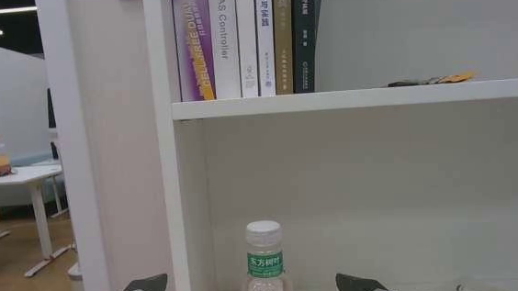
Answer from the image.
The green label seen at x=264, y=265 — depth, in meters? Around 0.408 meters
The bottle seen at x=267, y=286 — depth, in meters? Around 0.411 meters
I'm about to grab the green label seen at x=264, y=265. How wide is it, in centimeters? Around 2.7 centimeters
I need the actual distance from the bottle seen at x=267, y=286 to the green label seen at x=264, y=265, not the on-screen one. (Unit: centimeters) Around 2.5 centimeters
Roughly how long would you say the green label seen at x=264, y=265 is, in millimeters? Around 40 millimeters
